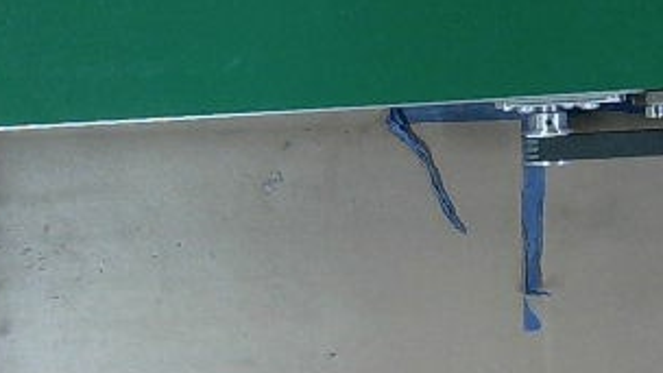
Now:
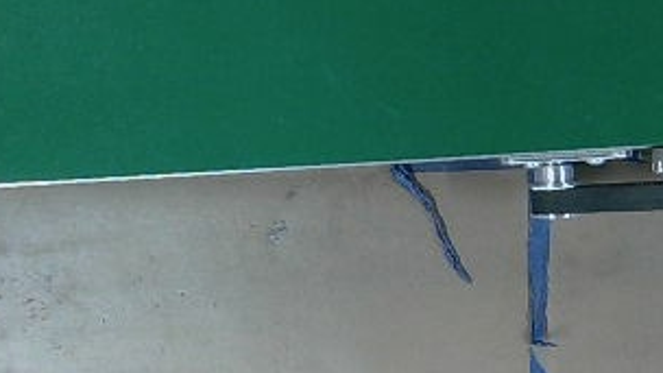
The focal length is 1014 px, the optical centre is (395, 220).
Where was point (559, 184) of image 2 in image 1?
[553, 131]
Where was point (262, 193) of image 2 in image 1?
[259, 143]
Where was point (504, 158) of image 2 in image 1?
[500, 102]
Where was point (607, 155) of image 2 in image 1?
[601, 99]
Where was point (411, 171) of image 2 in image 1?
[406, 120]
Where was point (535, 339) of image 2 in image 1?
[529, 289]
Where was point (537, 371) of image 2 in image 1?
[531, 321]
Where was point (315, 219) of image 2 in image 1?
[311, 169]
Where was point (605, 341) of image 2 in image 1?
[599, 291]
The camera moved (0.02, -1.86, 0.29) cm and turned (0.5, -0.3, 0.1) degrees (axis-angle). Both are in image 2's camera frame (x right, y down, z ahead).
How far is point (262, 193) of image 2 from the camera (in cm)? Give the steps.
In image 1: (259, 143)
Lens distortion: small
Without the rotation = (259, 143) rotated by (-0.5, 0.3, -0.1) degrees = (264, 152)
Disparity in y = 152 - 193 = -41 px
Pixels from centre = 152 - 220 = -68 px
Depth = (focal length * move down - pixels from centre * move ahead) / disparity = (1014 * (-1.86) - (-68) * 0.29) / (-41) = (-1886.04 - (-19.72)) / (-41) = -1866.32 / (-41) = 45.5 cm
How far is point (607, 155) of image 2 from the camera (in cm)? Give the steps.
In image 1: (601, 99)
Lens distortion: small
Without the rotation = (601, 99) rotated by (-0.5, 0.3, -0.1) degrees = (606, 107)
Disparity in y = 107 - 155 = -48 px
Pixels from centre = 107 - 220 = -113 px
Depth = (focal length * move down - pixels from centre * move ahead) / disparity = (1014 * (-1.86) - (-113) * 0.29) / (-48) = (-1886.04 - (-32.77)) / (-48) = -1853.27 / (-48) = 38.6 cm
